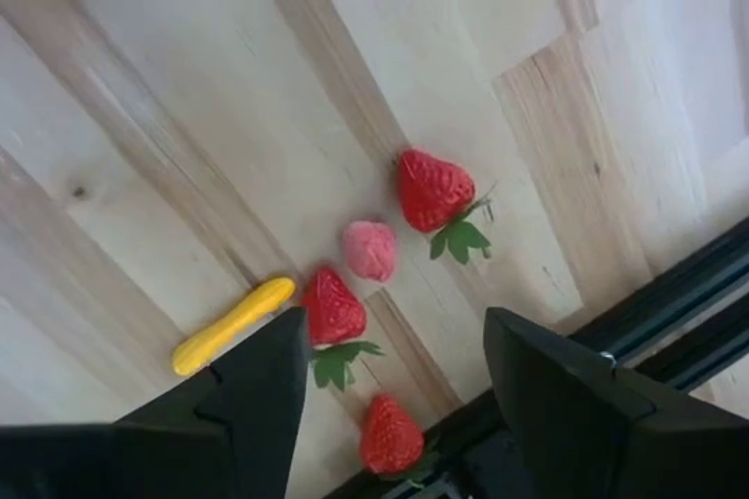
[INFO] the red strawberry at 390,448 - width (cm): 3.1
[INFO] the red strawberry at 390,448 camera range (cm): 22.7
